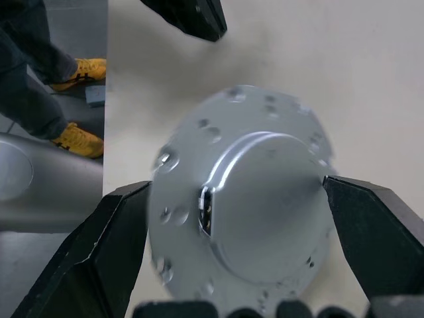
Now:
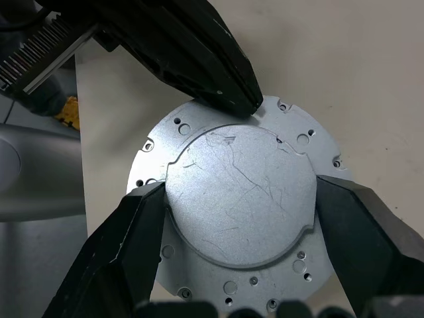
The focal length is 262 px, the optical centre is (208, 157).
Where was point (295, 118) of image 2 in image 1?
moved
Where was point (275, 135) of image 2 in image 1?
moved
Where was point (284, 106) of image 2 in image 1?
moved
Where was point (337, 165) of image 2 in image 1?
moved
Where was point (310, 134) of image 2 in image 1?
moved
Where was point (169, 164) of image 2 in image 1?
moved
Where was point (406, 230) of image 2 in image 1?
on the gripper
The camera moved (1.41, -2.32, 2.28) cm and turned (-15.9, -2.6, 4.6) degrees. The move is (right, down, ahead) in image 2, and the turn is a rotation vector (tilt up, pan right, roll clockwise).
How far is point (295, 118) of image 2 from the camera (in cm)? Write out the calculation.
Match in image 1: it moved, so can't triangulate
Estimated depth ≈ 10.5 cm
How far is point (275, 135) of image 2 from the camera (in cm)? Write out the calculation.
Match in image 1: it moved, so can't triangulate
Estimated depth ≈ 10.1 cm
